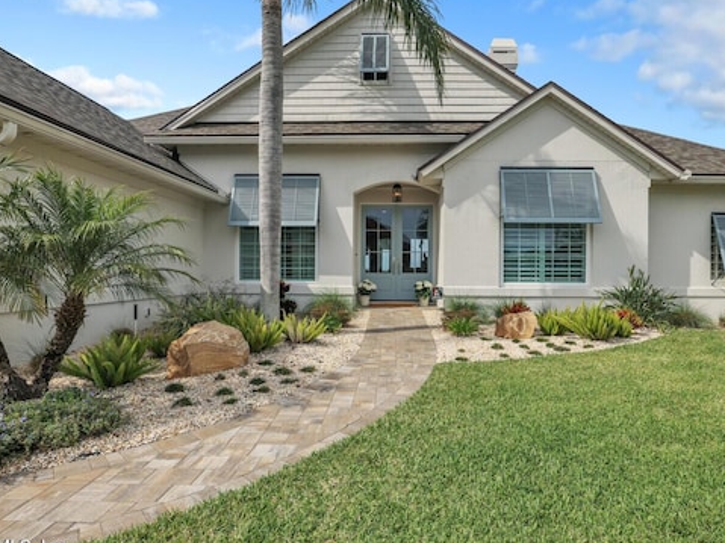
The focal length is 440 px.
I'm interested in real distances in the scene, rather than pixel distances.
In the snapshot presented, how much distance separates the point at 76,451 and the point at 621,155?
1321 centimetres

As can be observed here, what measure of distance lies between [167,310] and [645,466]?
932 centimetres

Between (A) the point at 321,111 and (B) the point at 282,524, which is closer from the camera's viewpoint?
(B) the point at 282,524

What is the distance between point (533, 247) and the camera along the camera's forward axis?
1203cm

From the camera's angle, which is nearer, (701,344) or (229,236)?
(701,344)

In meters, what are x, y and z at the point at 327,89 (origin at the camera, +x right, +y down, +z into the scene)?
(-1.11, -5.92, 14.03)

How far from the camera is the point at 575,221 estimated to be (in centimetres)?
1139

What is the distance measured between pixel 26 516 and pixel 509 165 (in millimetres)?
11750

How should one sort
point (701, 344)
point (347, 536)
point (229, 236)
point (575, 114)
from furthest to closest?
point (229, 236), point (575, 114), point (701, 344), point (347, 536)

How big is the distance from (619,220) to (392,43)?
29.1ft

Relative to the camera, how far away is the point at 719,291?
40.1ft

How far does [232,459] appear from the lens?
4314 mm

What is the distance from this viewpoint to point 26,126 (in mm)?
6744

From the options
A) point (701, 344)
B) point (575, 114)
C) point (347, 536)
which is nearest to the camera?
point (347, 536)

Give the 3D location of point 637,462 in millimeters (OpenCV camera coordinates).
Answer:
(2507, 1724, 3930)

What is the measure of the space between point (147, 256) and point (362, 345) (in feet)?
15.3

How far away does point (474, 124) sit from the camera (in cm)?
1348

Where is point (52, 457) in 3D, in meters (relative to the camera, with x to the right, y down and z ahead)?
(-2.95, 1.76, 4.42)

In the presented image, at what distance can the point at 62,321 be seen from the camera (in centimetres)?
565

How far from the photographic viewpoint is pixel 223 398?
6018mm

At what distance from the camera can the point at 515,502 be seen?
3.32 m

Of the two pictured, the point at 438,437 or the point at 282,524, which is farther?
the point at 438,437

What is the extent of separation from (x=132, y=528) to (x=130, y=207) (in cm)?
389
